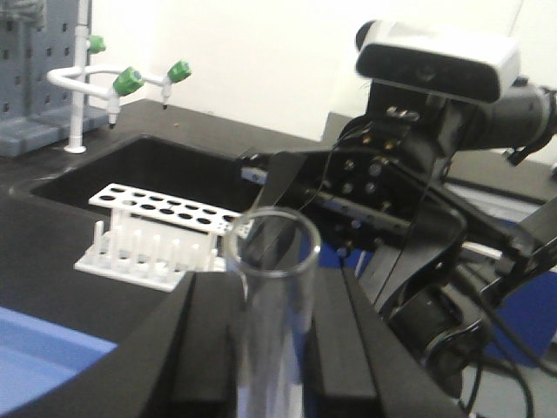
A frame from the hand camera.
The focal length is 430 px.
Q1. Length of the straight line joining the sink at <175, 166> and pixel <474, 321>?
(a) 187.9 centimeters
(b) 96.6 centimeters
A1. b

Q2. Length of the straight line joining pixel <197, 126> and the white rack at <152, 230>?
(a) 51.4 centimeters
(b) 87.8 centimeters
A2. b

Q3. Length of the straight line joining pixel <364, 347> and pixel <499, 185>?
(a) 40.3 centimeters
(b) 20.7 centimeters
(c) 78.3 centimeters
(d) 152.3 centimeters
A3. d

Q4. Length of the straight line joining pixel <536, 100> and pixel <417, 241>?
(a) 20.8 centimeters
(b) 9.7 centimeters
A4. a

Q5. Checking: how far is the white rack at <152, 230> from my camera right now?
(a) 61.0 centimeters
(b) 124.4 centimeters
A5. a

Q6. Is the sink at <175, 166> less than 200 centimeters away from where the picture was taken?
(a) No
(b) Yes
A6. b

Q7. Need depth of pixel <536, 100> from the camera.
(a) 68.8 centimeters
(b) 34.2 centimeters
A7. b

